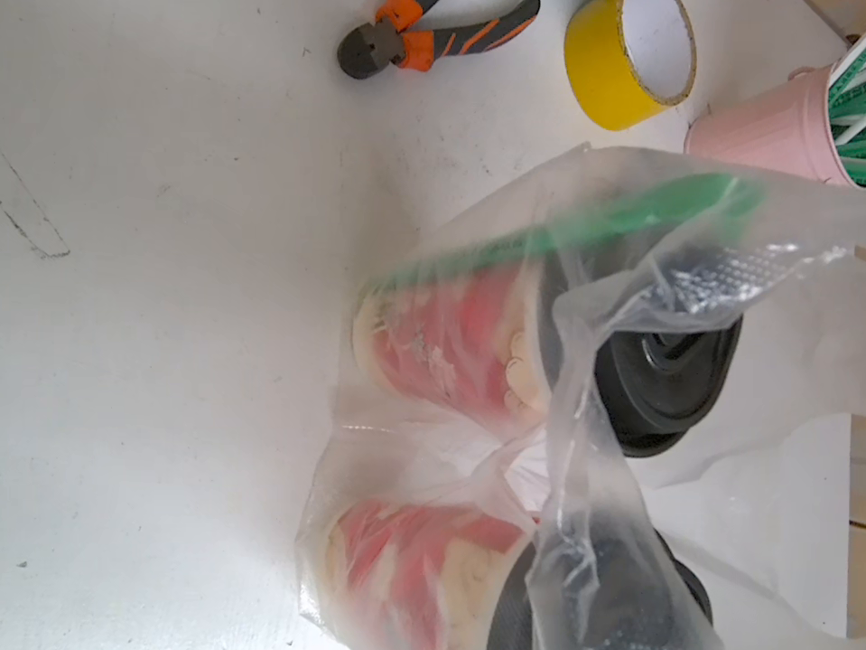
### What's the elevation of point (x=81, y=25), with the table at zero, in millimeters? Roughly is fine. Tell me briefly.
Relative to the table, the height of point (x=81, y=25) is 0mm.

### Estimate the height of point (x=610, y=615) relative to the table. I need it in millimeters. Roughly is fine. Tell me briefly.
Relative to the table, the height of point (x=610, y=615) is 219mm.

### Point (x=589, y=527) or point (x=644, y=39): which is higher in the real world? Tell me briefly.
The one that's higher is point (x=589, y=527).

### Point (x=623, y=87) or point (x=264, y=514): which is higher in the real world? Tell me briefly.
Of point (x=623, y=87) and point (x=264, y=514), point (x=623, y=87) is higher.

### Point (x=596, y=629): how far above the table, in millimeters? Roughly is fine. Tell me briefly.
Point (x=596, y=629) is 218mm above the table.

